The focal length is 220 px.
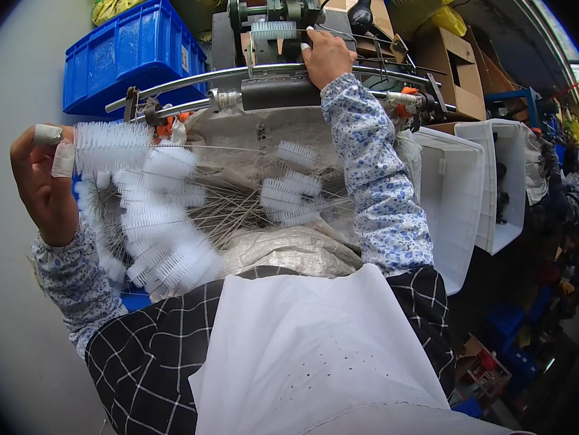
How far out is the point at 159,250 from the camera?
0.32m

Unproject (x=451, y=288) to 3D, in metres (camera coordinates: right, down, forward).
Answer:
(0.708, 0.301, 0.742)

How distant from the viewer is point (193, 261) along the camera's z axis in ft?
1.04

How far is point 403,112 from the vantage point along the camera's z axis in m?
0.39

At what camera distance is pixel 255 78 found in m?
0.28

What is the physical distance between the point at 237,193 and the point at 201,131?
0.480 feet

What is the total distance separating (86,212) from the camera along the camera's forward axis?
495mm

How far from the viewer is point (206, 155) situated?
0.40 meters

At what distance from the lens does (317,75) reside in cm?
25.3

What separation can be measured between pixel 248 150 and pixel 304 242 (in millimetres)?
205

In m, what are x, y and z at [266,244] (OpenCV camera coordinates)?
(-0.039, 0.046, 0.374)

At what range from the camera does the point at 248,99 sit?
280mm

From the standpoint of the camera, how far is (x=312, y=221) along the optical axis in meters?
0.43

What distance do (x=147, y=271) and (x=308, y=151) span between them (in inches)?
14.77

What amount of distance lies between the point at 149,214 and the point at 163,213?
27 millimetres

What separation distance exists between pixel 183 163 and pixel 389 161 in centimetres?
29.3

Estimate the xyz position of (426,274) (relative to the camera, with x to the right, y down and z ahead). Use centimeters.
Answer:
(15.5, 6.2, 21.0)
